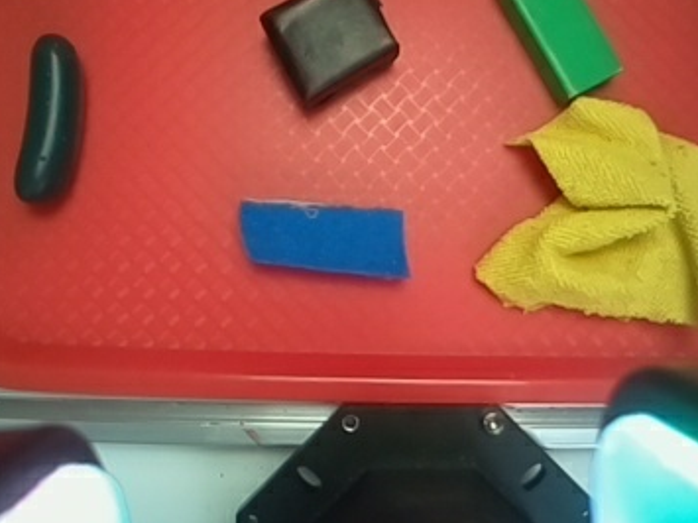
is there a red tray here
Answer in JSON.
Answer: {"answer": true}
Give the pixel coordinates of a blue sponge. Answer in JSON.
Answer: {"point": [323, 240]}
